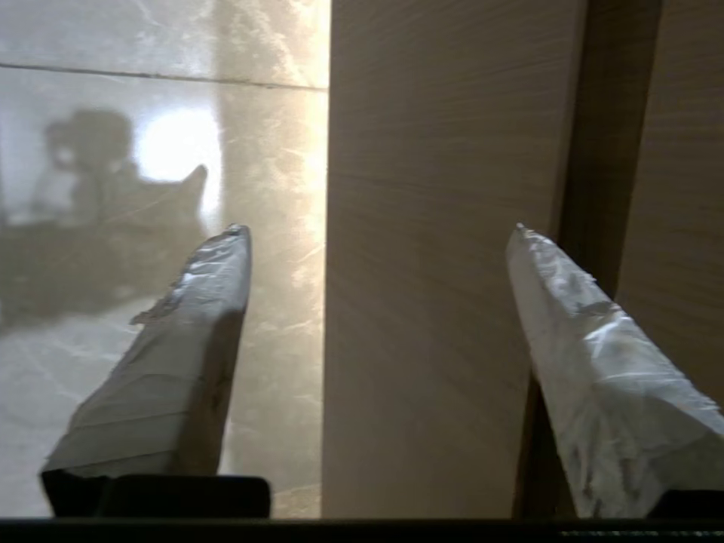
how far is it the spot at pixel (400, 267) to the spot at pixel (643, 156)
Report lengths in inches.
approx. 6.5 inches
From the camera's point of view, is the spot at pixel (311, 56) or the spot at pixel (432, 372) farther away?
the spot at pixel (311, 56)
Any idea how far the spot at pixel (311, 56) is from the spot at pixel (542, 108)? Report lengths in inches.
approx. 19.2 inches
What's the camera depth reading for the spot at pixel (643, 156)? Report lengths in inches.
approx. 6.2 inches
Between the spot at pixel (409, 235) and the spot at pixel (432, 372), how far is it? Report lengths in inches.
approx. 3.2 inches
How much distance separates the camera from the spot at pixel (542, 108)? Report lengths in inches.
approx. 7.5 inches
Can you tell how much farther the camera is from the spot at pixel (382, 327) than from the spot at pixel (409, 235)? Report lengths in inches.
approx. 1.8 inches
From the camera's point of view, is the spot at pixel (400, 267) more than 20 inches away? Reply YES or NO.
NO
